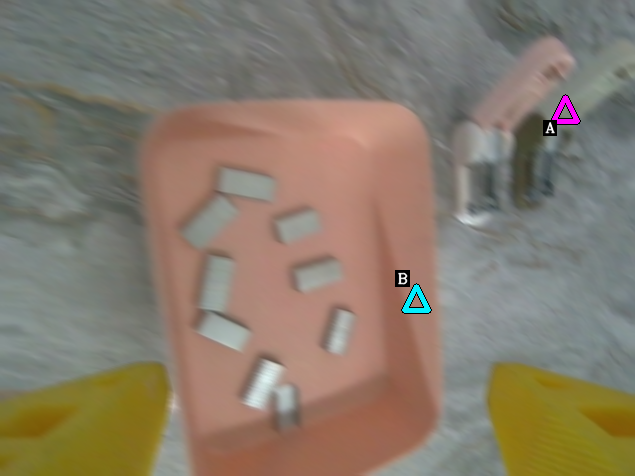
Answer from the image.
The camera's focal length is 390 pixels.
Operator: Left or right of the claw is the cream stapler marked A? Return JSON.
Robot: {"result": "right"}
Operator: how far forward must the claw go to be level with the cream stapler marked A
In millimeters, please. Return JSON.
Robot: {"result_mm": 186}
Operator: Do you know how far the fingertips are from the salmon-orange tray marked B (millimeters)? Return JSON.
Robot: {"result_mm": 130}
